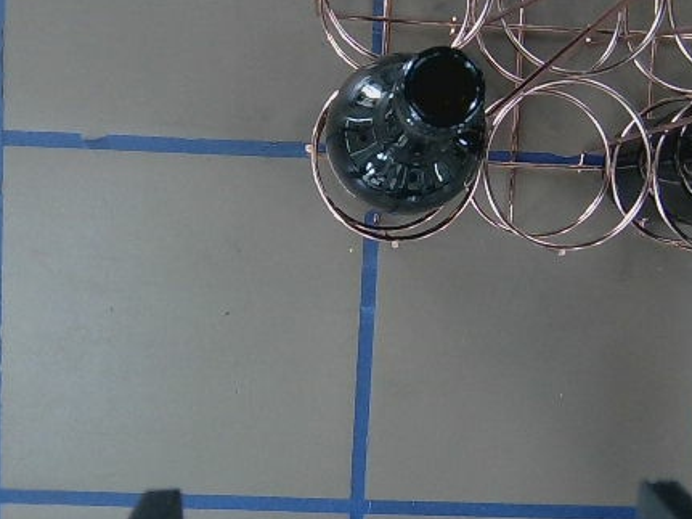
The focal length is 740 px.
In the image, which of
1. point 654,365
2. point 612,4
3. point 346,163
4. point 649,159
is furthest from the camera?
point 654,365

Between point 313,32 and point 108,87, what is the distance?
0.136 m

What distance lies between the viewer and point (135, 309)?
0.492m

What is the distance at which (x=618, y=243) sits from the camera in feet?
1.611

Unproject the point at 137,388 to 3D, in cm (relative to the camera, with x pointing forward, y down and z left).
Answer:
(50.0, 8.5, 13.9)

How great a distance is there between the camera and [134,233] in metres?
0.485

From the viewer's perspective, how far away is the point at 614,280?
19.46 inches

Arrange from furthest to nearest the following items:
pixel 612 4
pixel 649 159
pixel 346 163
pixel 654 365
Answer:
pixel 654 365
pixel 612 4
pixel 649 159
pixel 346 163

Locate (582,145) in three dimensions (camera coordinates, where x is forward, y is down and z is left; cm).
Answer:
(48.0, -7.5, -15.4)

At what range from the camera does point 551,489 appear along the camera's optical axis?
51.4 cm

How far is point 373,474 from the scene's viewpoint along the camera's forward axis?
51.0 cm

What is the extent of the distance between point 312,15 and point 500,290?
0.713 ft

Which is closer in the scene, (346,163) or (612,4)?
(346,163)

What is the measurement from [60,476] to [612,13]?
1.555 ft

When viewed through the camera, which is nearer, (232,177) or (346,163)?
(346,163)

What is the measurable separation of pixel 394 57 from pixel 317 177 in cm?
10.3

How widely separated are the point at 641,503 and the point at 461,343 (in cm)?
35.4

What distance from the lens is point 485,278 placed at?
0.493 metres

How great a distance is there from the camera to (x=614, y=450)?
51.1 cm

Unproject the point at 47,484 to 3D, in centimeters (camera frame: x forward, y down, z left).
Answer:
(50.8, 15.0, 20.0)

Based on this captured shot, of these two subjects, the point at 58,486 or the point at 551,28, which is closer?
the point at 551,28

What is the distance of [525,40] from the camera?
474mm

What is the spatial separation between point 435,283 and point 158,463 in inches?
8.73
